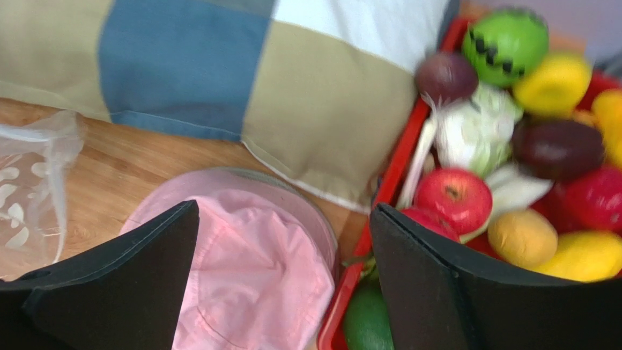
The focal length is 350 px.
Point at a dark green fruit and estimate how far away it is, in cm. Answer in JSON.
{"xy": [558, 149], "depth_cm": 36.5}
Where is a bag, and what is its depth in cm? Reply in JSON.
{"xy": [7, 161], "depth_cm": 46.2}
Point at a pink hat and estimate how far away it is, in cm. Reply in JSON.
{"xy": [260, 287], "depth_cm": 33.8}
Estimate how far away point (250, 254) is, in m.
0.34
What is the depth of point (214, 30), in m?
0.34
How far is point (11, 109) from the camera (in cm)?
47.8
